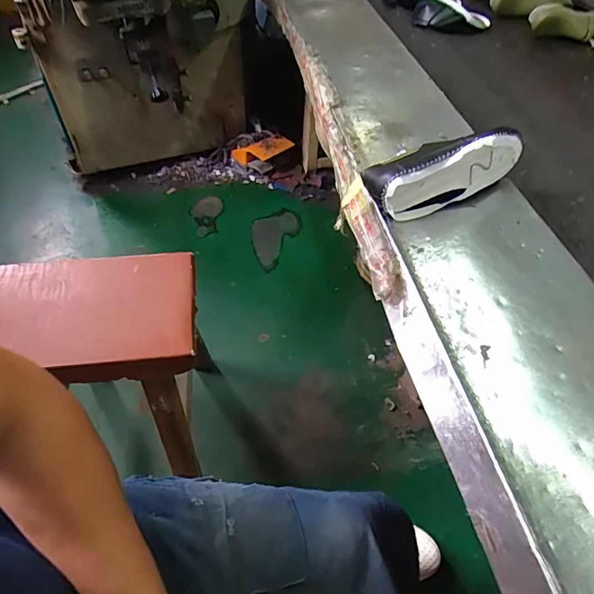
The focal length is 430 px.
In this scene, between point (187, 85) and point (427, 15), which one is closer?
point (427, 15)

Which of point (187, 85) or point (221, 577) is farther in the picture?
point (187, 85)

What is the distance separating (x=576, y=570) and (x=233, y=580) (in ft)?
1.038

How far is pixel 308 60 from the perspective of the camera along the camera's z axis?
95.9 cm

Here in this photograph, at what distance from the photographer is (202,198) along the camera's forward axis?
1.768 meters

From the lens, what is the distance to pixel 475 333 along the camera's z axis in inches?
18.74

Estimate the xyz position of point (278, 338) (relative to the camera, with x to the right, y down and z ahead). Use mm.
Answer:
(-57, 126, 1319)

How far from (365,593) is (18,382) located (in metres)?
0.410

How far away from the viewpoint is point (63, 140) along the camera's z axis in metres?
1.971

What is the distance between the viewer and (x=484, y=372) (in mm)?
443

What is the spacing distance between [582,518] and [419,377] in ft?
0.582

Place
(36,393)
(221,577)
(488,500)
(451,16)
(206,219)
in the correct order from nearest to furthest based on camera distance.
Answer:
(36,393), (488,500), (221,577), (451,16), (206,219)

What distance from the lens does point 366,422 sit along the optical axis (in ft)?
3.644

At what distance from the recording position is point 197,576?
1.455 ft

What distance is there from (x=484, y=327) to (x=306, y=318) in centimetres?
91.1

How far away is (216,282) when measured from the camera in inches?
58.05

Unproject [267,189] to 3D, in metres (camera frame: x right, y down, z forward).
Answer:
(-0.127, -0.458, 1.850)

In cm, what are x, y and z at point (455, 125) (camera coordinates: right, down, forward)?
(28.1, -30.4, 76.6)

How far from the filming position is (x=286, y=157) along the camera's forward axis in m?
1.850

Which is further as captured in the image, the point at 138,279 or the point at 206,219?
the point at 206,219

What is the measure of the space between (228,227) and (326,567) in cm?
132.5

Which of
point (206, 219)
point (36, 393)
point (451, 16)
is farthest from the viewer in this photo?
point (206, 219)

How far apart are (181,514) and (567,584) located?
1.177 ft
